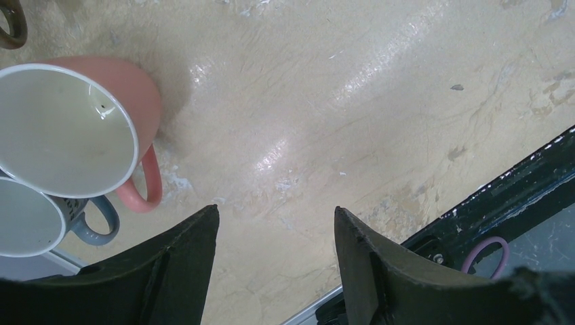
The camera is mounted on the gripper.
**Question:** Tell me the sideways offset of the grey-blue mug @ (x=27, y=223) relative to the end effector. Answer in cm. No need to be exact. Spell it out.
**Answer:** nineteen centimetres left

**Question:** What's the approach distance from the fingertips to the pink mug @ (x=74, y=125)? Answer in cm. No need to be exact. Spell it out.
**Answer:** nine centimetres

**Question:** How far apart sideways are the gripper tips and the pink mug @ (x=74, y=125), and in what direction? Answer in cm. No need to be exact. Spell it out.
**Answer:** fifteen centimetres left

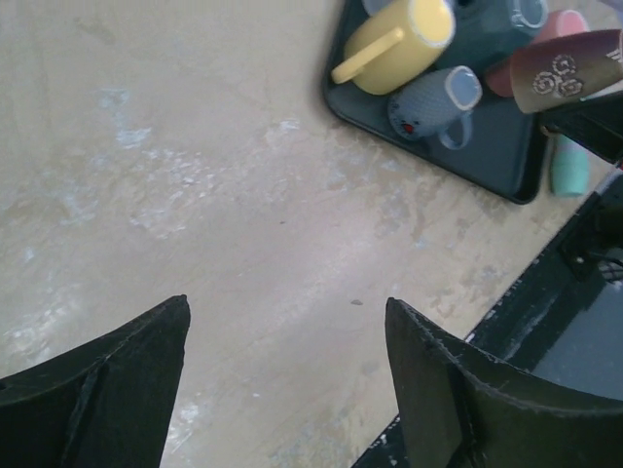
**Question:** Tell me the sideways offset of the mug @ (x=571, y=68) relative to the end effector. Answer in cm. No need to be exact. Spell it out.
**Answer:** twenty-five centimetres right

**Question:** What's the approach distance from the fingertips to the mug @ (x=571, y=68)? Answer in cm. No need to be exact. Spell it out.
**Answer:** twenty-eight centimetres

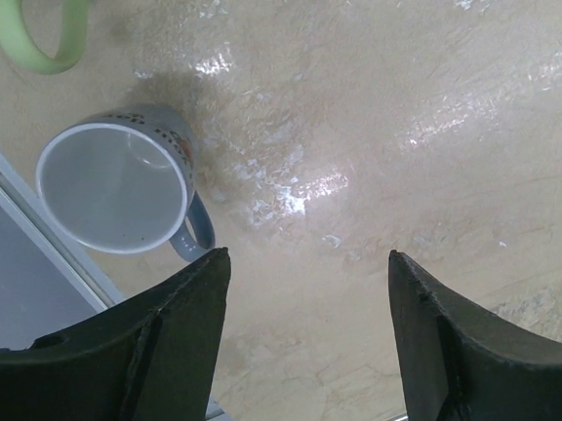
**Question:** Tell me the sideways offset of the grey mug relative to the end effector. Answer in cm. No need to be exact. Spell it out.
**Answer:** eleven centimetres left

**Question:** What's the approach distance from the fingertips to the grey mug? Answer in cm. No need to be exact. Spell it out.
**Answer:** seven centimetres

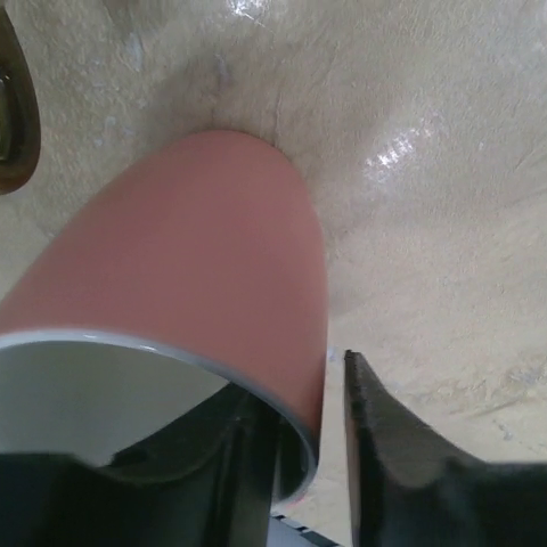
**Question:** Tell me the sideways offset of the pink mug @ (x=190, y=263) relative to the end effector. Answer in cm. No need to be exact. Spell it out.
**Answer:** two centimetres left

